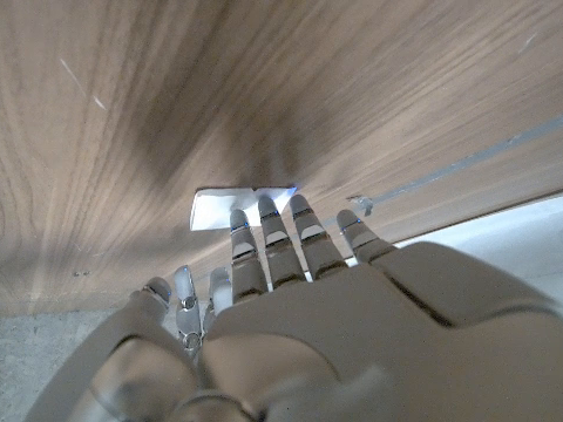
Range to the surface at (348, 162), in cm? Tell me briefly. The surface at (348, 162) is at a depth of 18.3 centimetres.
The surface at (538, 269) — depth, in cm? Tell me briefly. The surface at (538, 269) appears at a camera distance of 35.0 centimetres.
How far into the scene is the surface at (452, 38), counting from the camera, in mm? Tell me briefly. From the lens, the surface at (452, 38) is about 113 millimetres away.
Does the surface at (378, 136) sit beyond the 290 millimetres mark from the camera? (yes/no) no
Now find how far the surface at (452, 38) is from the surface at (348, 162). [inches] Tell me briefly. Measured in 3D, the distance from the surface at (348, 162) to the surface at (452, 38) is 3.1 inches.
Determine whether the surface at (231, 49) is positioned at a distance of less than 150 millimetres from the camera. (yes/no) yes
